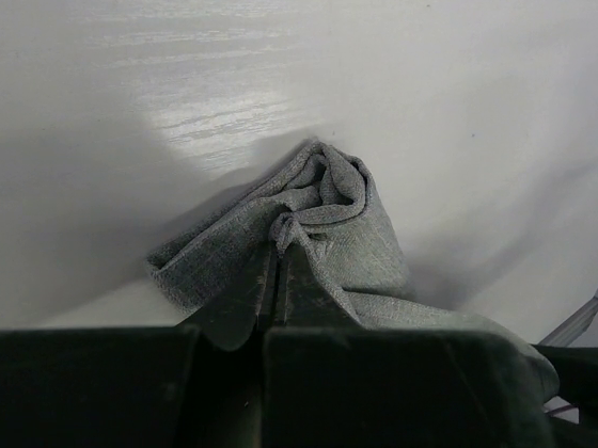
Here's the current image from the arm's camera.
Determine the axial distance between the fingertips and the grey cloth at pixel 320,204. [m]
0.016
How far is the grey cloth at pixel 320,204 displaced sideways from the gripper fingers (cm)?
1.4 to the right
